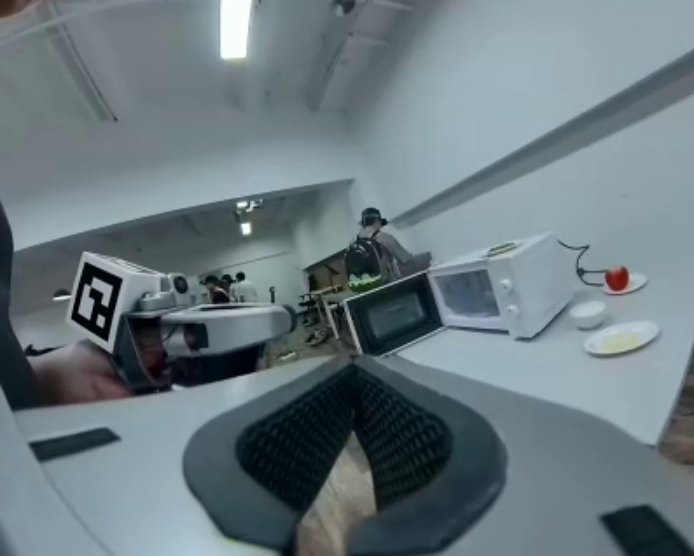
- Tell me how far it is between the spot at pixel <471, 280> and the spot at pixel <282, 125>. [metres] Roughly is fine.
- 2.9 m
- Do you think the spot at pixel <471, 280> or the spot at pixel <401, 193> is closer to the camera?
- That would be the spot at pixel <471, 280>.
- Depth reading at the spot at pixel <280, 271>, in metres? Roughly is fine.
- The spot at pixel <280, 271> sits about 5.5 m away.
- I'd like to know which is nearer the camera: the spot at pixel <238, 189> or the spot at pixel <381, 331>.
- Pretty sure it's the spot at pixel <381, 331>.
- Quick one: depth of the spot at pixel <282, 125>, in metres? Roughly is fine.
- The depth is 2.8 m.
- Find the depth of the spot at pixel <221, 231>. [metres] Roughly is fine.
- Roughly 5.2 m.
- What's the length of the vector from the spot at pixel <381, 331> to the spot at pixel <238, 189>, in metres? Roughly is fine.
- Approximately 2.4 m.
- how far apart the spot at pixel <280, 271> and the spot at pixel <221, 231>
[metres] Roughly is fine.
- About 1.5 m apart.
